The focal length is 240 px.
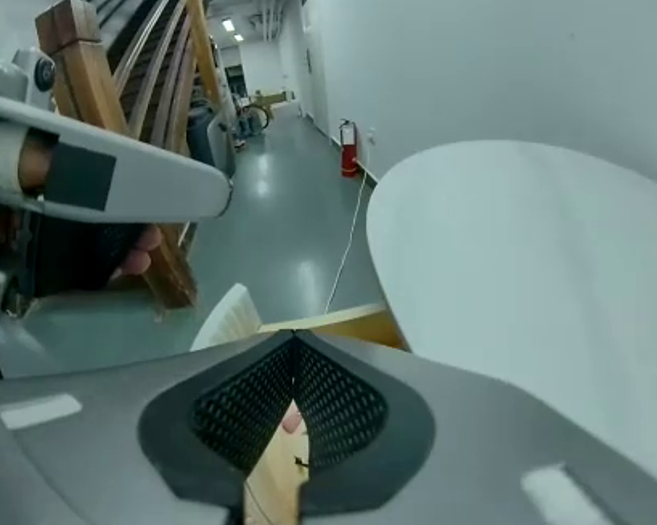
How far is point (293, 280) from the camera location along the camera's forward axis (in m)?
1.238

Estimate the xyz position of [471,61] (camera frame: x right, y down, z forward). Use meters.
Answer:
(0.480, -0.599, 0.555)

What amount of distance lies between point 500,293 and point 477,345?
0.148 feet

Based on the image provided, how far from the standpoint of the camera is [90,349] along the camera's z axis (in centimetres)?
91.1

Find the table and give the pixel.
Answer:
(559,241)

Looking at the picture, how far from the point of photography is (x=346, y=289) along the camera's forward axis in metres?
1.154

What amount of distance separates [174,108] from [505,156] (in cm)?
192.5

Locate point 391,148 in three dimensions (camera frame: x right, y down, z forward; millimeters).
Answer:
(381, -651, 1303)

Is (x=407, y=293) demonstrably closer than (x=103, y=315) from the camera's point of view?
Yes

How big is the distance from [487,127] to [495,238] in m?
0.689

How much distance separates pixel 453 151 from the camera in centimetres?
32.6

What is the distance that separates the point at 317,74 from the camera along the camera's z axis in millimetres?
2340

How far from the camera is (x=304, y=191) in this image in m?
1.848

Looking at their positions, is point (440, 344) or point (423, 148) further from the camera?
point (423, 148)

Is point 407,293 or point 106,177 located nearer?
point 106,177

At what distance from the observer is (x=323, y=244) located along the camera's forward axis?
4.590ft

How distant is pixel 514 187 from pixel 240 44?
15.486ft

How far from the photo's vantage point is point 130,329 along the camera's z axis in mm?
1020
